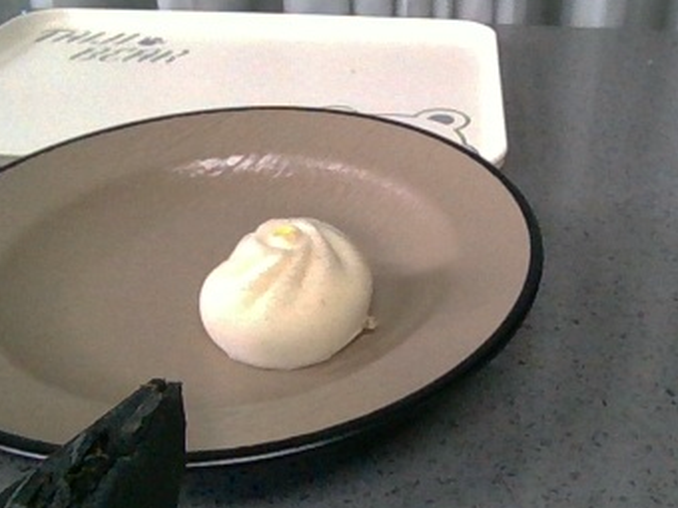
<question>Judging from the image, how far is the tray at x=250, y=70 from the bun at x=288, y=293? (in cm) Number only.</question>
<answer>36.3</answer>
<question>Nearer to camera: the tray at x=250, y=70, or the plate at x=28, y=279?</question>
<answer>plate</answer>
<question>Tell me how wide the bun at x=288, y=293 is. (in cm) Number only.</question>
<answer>5.5</answer>
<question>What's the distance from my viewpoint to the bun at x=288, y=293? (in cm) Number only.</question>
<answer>24.6</answer>
